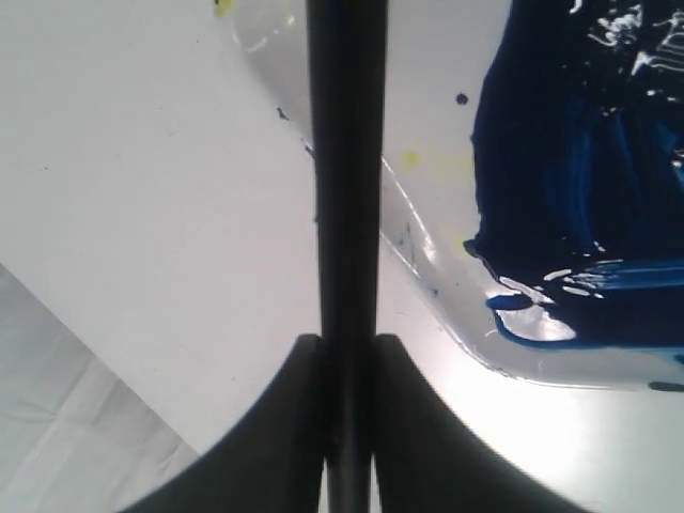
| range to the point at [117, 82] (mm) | 201 |
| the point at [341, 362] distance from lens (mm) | 101 |
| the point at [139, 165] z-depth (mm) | 239 |
